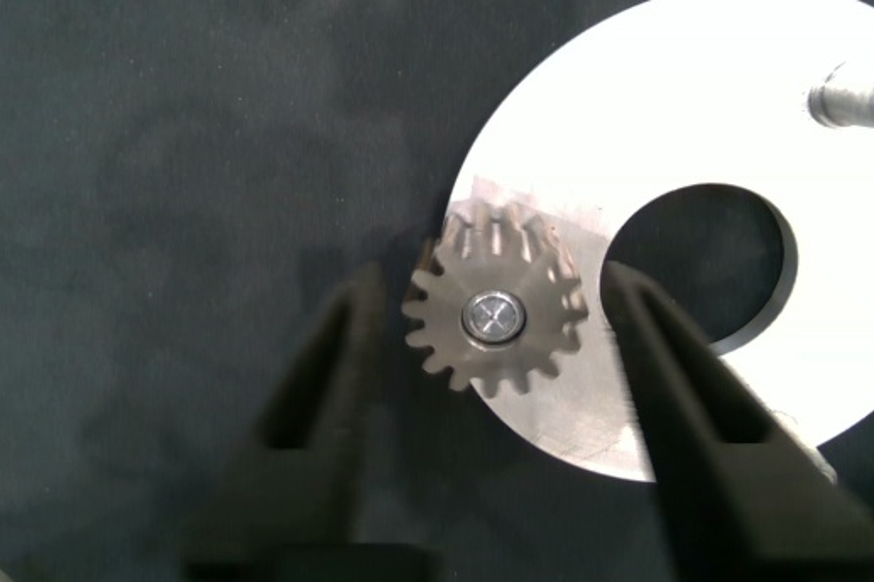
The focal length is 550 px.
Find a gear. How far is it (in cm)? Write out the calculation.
Position in the image: (496, 317)
Edge pixels: (451, 386), (545, 228)
Apparent size = √((545 − 451)² + (386 − 228)²) = 184 px
True size ≈ 4.1 cm
Distance = focal length × true size / apparent size = 550 × 4.1 / 184 = 12.3 cm
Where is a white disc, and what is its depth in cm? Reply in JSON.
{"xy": [839, 220], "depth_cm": 14.0}
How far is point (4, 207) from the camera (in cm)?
16.4
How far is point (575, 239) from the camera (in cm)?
14.6
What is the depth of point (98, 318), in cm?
17.7
